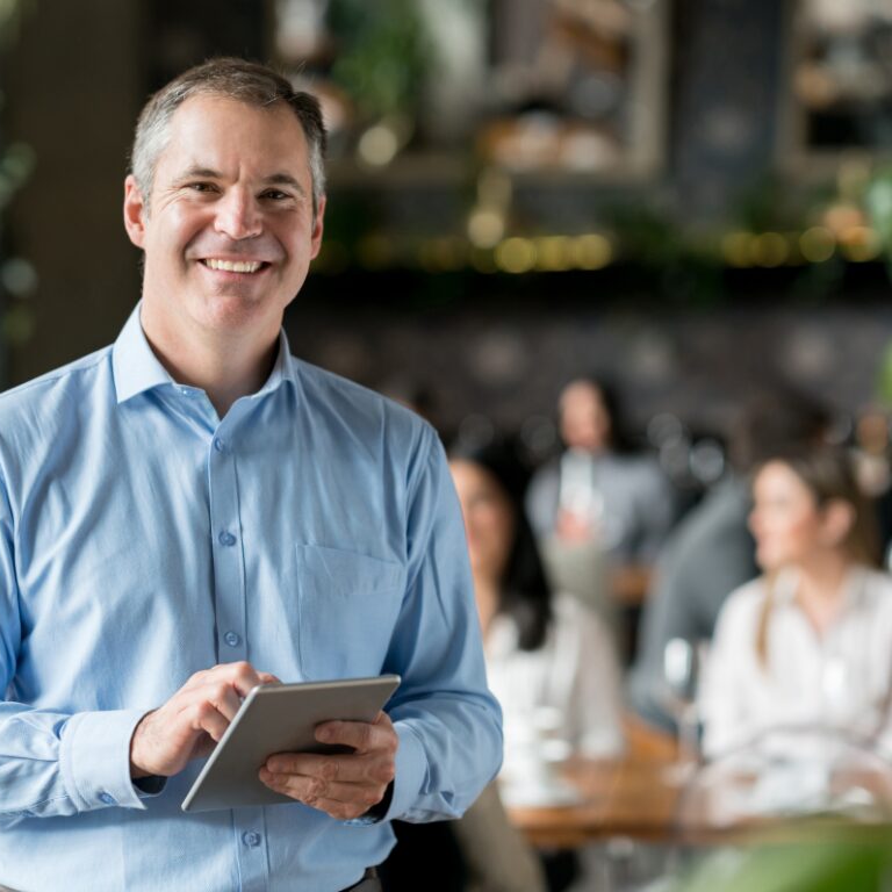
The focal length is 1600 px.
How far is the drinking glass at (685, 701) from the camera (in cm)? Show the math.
Opposite edges: (684, 638), (682, 762)
True size ~ 25.1 cm
Size in pixels = sqrt((684 - 682)**2 + (762 - 638)**2) = 124 px
Distance from the camera = focal length * true size / size in pixels = 1600 * 25.1 / 124 = 323.9 cm
